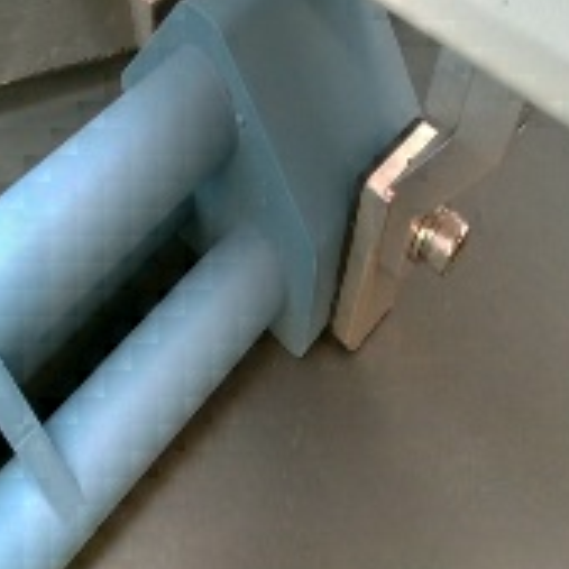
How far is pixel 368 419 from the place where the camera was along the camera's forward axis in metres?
0.128

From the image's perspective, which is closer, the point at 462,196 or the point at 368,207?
the point at 368,207

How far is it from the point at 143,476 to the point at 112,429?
18 millimetres

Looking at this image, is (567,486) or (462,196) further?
(462,196)

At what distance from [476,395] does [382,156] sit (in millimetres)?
52

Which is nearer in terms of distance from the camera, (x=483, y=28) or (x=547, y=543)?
(x=483, y=28)

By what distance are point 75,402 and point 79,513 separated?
0.017 m

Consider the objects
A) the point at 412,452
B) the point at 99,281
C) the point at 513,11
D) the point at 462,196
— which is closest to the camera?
the point at 513,11

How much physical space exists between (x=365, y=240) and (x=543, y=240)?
75 mm

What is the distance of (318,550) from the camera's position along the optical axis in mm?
112

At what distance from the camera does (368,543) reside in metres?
0.114

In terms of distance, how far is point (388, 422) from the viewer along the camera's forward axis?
0.128m

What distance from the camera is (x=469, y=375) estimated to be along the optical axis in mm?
137

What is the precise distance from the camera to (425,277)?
0.151 metres

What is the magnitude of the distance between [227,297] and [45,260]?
4.0cm

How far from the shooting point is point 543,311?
15.0cm

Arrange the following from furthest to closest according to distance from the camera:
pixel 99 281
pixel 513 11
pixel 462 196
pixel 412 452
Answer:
pixel 462 196 → pixel 412 452 → pixel 99 281 → pixel 513 11

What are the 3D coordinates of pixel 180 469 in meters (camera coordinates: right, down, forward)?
(-0.024, 0.032, 0.117)

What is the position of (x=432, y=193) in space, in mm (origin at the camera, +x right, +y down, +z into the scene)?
(30, -14, 112)

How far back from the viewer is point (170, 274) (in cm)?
14.2

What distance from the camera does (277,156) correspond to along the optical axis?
0.368ft

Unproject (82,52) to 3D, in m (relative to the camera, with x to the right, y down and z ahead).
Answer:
(-0.066, -0.057, 0.169)

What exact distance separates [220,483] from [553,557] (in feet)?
0.240
